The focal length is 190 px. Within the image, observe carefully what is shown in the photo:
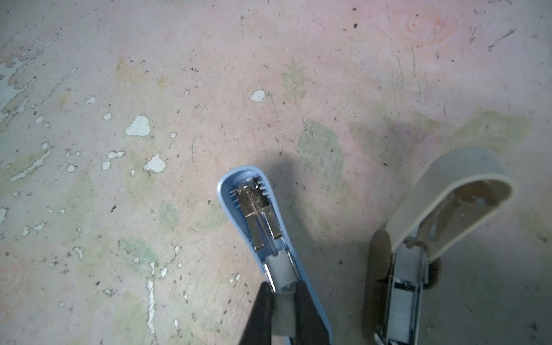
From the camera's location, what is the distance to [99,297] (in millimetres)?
136

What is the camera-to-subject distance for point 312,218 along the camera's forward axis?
13.4cm

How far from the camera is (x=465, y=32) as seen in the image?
15.0 centimetres

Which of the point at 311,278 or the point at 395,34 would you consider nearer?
the point at 311,278

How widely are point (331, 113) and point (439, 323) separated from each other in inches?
5.62

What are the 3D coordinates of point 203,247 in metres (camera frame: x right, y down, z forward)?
(-0.054, 0.044, 0.136)

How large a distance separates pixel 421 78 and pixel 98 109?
0.262 m

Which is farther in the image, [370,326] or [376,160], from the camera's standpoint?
[376,160]

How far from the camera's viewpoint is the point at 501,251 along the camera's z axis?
12.1 centimetres

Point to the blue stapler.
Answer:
(256, 209)

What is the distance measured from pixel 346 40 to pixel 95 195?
0.229 meters

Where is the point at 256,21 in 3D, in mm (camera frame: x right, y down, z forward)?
(-21, -129, 168)

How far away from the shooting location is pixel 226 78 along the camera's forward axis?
16.0 centimetres

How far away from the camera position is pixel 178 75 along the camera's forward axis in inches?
6.47

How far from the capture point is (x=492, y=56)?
0.476 ft

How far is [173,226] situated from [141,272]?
0.036 metres

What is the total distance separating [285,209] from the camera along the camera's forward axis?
0.136m

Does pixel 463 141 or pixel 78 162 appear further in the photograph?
pixel 78 162
